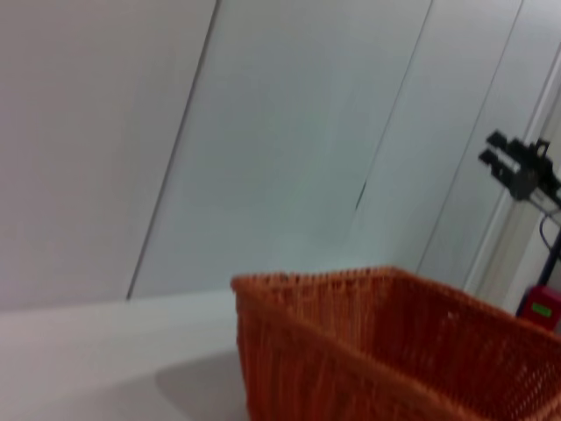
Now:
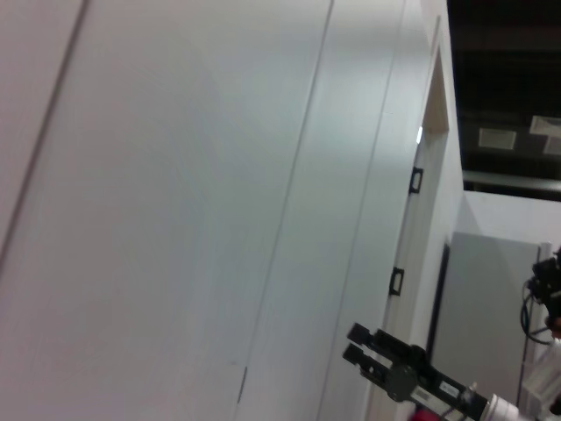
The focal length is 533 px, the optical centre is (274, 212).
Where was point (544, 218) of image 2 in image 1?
out of view
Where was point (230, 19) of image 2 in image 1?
out of view
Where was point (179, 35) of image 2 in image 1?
out of view
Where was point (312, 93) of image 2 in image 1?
out of view
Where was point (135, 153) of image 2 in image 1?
out of view
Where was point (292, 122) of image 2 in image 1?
out of view
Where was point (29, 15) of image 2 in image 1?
out of view
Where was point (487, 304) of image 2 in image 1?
out of view
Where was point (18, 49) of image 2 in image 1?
out of view
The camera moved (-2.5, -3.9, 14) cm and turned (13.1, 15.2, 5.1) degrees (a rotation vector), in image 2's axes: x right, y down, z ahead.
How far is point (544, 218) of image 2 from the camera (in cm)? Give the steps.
Match in image 1: out of view, so can't triangulate
Depth by eye ≈ 159.6 cm
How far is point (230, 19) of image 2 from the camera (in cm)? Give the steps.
Match in image 1: out of view, so can't triangulate
Depth by eye ≈ 42.2 cm
